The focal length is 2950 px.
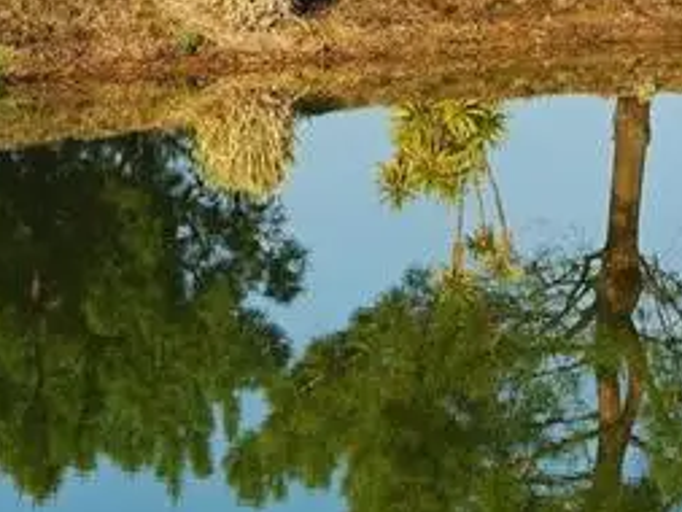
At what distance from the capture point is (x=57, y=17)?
42.3 meters

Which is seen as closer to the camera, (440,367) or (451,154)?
(440,367)

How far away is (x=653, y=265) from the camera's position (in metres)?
24.2

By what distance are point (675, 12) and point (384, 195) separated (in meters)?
17.2

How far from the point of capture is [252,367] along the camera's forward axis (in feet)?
66.1

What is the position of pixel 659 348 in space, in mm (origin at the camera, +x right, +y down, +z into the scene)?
(2208, 647, 20583)

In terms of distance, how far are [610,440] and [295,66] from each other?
25852mm

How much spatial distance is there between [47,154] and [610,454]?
15875 mm

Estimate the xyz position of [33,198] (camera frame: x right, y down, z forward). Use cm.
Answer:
(-297, -56, 2852)

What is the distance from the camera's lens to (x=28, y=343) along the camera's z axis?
69.7 feet

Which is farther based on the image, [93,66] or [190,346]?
[93,66]

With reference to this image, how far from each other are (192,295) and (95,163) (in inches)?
320

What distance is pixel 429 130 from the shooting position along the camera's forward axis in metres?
34.4

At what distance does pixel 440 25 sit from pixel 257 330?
76.4 ft

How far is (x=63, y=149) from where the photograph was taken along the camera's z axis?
3248 centimetres

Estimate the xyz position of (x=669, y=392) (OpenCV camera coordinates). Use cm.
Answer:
(210, 87, 1896)

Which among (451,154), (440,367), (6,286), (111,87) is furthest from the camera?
(111,87)

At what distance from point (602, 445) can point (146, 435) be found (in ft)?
9.57

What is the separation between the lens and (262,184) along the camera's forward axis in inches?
1175

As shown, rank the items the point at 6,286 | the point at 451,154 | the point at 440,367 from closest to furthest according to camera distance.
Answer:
the point at 440,367 → the point at 6,286 → the point at 451,154

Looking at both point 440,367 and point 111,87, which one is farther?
point 111,87

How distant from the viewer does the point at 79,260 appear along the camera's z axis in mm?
24892

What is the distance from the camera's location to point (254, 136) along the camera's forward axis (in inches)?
1347
